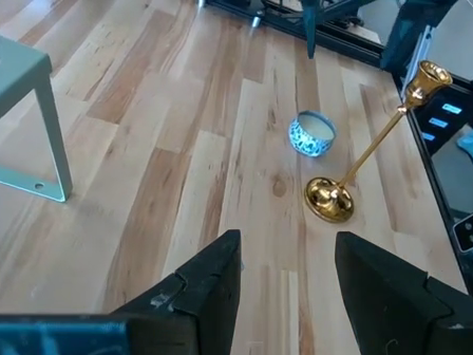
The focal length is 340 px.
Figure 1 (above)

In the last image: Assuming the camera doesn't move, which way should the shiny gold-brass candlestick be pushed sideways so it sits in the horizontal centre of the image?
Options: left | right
left
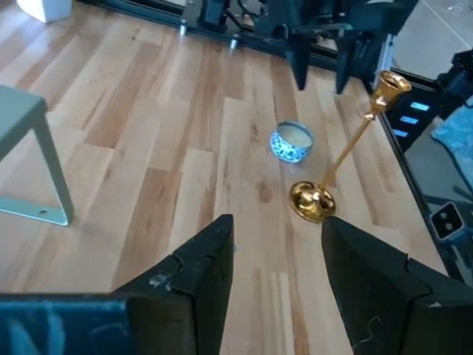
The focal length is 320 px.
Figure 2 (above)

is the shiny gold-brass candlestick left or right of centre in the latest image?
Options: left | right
right
